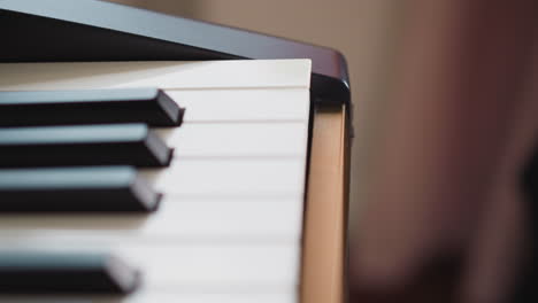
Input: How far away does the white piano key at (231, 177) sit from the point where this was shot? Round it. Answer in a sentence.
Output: The distance from the camera to the white piano key at (231, 177) is 37 cm.
